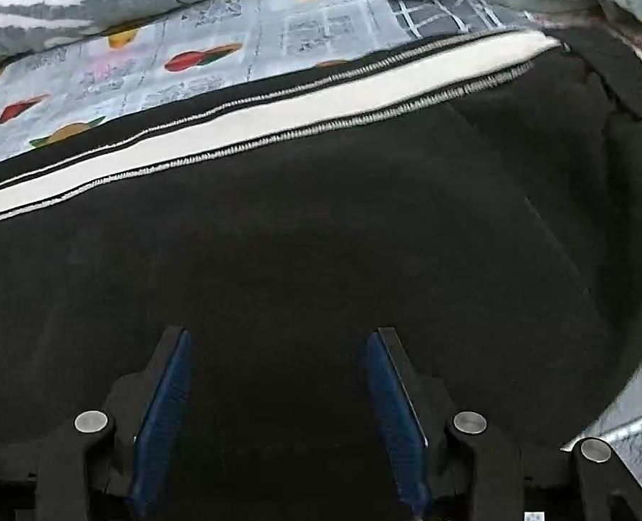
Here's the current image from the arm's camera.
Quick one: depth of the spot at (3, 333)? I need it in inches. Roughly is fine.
7
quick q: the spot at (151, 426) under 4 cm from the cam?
No
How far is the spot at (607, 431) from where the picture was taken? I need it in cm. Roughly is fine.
14
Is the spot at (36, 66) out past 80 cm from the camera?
No
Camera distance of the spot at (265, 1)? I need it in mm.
449
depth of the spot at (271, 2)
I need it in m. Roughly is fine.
0.45
